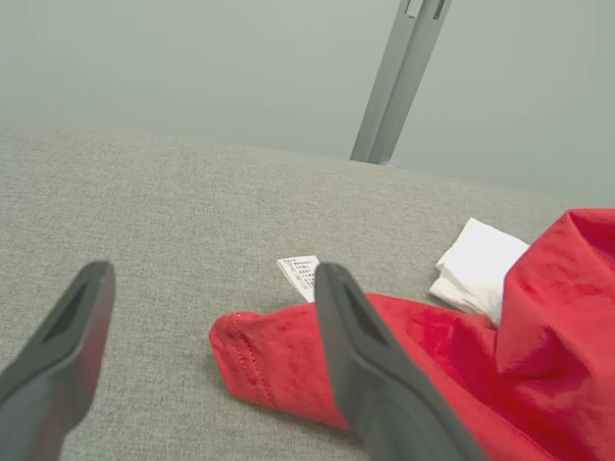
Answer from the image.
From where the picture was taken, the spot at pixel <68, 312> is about 8.2cm away.
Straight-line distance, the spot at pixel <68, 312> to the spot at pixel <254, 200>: 29.2cm.
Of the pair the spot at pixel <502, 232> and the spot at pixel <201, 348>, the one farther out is the spot at pixel <502, 232>.
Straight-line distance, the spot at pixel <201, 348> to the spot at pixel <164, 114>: 60.8cm.
